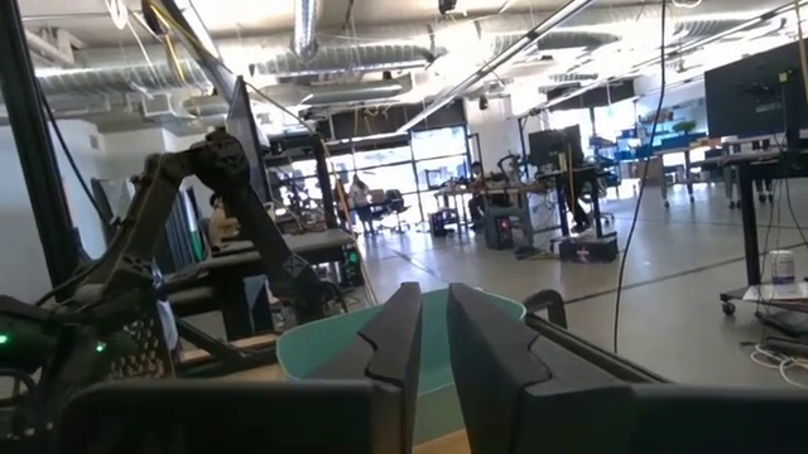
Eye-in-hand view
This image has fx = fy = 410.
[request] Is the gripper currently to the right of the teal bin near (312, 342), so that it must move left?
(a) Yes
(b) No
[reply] a
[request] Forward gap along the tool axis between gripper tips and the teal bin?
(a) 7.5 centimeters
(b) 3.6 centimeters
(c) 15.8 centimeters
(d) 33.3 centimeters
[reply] d
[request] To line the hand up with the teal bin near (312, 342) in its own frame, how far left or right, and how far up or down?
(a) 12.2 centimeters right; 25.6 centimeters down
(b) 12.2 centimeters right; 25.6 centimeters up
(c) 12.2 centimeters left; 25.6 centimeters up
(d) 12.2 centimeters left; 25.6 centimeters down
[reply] d
